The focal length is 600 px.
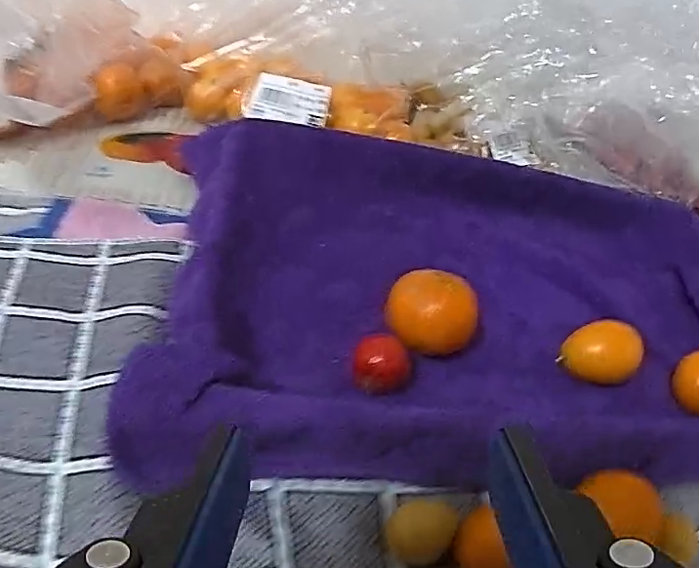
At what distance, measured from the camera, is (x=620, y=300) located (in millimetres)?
340

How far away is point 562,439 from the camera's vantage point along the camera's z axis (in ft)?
0.702

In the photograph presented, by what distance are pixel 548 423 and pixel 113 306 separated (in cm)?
18.8

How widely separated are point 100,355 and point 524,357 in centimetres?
19.6

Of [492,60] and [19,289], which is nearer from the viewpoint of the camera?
[19,289]

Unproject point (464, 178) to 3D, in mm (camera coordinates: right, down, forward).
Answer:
(72, -67, 369)

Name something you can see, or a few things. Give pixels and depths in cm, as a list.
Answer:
- purple towel (458, 234): 35.6 cm
- small red fruit (382, 361): 23.9 cm
- oval orange fruit (601, 351): 26.8 cm

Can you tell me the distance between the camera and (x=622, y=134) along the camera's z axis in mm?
387

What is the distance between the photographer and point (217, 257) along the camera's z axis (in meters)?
0.247

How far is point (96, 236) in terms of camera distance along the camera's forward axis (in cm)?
28.8

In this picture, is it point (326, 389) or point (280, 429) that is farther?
point (326, 389)

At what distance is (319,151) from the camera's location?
0.346 meters

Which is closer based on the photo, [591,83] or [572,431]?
[572,431]

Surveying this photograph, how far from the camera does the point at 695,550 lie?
19.7 centimetres

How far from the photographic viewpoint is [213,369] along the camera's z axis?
195 millimetres

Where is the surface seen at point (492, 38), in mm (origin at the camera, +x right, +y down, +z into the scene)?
(102, -178, 399)

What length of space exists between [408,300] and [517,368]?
6.7 centimetres
